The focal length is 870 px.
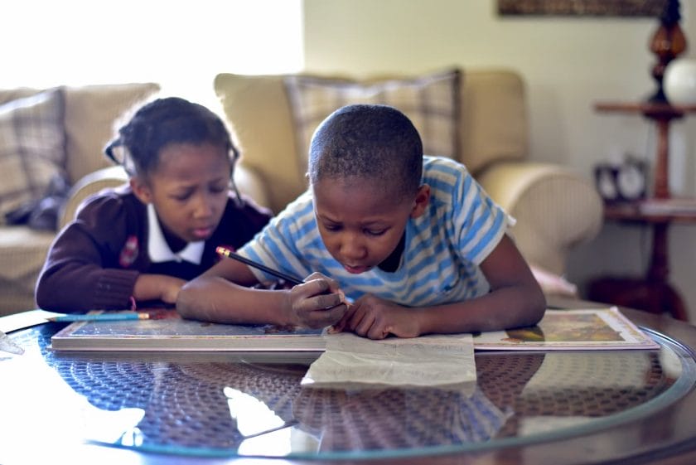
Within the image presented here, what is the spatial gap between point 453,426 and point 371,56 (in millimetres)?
2540

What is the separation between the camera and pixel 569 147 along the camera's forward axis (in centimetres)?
327

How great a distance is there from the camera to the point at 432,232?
4.24 ft

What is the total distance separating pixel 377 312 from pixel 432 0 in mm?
2283

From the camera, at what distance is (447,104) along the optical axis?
9.10 ft

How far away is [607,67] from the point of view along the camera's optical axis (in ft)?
10.6

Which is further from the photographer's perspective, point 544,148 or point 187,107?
point 544,148

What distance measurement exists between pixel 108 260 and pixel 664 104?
2076 mm

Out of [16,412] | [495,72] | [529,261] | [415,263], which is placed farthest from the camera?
[495,72]

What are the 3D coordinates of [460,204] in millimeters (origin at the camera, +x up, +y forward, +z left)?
(40, 1252, -161)

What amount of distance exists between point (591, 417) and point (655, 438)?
0.06m

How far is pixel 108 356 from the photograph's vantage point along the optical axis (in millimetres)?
1020

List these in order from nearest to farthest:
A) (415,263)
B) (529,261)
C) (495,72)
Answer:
(415,263) → (529,261) → (495,72)

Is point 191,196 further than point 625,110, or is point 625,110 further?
point 625,110

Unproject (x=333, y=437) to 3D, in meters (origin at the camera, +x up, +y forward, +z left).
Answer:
(-0.17, 0.72, 0.01)

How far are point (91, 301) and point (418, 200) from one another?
20.6 inches

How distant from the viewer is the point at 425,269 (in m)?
1.31

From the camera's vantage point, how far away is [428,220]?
128 centimetres

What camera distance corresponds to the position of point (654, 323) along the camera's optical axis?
1.19 metres

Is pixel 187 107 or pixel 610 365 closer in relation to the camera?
pixel 610 365

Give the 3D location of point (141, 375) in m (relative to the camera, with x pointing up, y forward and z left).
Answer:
(-0.15, 0.93, 0.22)

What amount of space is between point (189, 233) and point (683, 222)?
1.88 meters

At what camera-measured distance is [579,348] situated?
1.02 m
